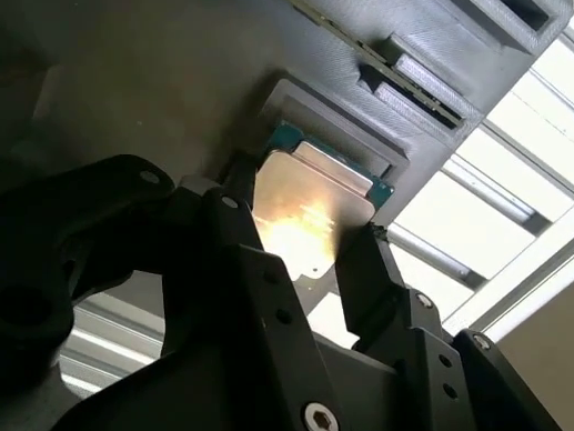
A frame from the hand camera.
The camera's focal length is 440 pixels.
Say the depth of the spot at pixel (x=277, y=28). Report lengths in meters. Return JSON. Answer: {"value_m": 0.151}
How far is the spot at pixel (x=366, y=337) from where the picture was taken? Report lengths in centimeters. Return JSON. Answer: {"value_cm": 12.3}
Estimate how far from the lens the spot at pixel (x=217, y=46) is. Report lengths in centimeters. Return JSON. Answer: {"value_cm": 15.4}
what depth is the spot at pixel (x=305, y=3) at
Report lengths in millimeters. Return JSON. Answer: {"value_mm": 145}
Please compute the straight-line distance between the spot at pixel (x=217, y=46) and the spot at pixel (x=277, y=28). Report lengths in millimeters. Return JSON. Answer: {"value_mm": 22}
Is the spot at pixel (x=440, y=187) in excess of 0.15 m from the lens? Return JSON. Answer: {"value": true}
